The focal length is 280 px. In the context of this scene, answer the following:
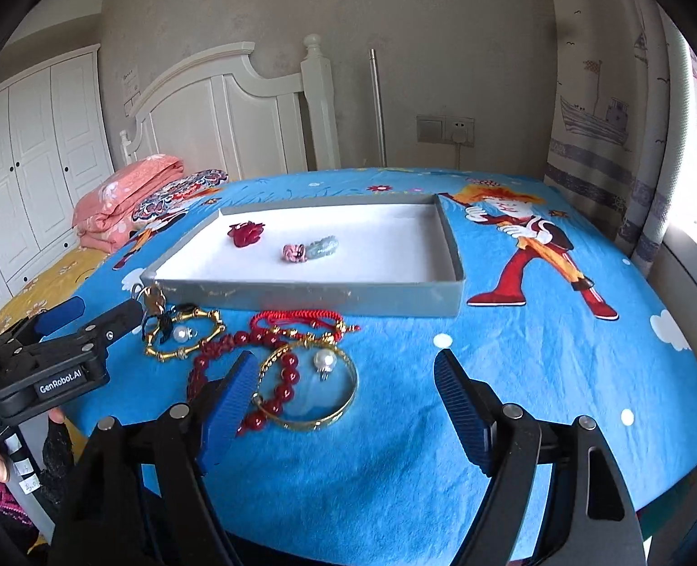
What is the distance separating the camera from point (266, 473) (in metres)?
0.114

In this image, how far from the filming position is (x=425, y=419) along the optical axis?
13.3 cm

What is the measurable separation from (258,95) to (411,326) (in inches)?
39.83

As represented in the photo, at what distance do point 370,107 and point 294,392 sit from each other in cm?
87.6

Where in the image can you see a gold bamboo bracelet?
[185,336]

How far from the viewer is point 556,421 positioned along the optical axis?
0.112 m

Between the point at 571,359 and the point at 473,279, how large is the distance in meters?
0.110

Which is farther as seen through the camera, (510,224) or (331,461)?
(510,224)

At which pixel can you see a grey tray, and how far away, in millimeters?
(309,298), 199 millimeters

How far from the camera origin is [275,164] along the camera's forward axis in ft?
3.161

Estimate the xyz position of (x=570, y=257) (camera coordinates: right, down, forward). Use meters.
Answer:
(0.246, -0.028, 0.236)

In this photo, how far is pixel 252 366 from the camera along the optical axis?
10.7 cm

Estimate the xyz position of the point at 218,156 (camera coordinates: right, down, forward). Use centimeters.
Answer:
(-56.5, -55.0, 103.6)

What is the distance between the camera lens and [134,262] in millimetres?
340

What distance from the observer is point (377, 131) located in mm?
805

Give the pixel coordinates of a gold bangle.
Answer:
(311, 384)

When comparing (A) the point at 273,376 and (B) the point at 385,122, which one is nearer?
(A) the point at 273,376

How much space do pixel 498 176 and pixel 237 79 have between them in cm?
96.3

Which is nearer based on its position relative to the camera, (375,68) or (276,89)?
(375,68)

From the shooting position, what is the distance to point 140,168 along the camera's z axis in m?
0.921
